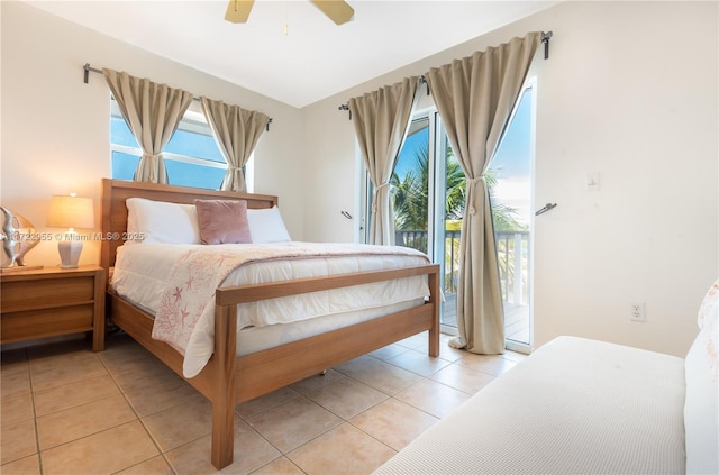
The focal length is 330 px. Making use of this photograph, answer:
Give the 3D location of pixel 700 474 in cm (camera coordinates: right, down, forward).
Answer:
(55, 38, 54)

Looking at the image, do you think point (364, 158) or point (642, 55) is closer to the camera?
point (642, 55)

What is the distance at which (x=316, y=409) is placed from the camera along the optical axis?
5.39ft

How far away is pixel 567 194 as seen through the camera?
2254 mm

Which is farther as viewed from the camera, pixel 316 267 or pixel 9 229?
pixel 9 229

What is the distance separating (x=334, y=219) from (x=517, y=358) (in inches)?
91.4

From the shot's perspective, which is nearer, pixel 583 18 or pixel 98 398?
pixel 98 398

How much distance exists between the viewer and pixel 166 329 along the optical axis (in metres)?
1.48

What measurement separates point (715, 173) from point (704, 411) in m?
1.79

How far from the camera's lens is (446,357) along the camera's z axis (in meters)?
2.36

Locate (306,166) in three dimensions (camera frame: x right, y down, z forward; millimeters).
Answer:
(-671, -889, 4184)

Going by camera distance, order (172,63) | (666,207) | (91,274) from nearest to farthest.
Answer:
(666,207), (91,274), (172,63)

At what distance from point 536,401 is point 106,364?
2.50 metres

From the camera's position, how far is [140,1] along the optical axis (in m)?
2.33

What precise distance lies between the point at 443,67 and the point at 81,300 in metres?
3.23

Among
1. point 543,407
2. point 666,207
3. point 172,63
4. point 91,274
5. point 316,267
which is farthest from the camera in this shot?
point 172,63

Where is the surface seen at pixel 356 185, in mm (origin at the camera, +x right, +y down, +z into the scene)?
(-31, -567, 3650)

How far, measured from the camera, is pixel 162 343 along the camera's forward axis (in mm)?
1632

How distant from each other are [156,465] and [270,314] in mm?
661

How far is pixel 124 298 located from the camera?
2248 millimetres

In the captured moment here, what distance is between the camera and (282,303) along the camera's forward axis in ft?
4.69

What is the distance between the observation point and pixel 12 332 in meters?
2.06

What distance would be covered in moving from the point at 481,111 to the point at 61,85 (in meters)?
3.19
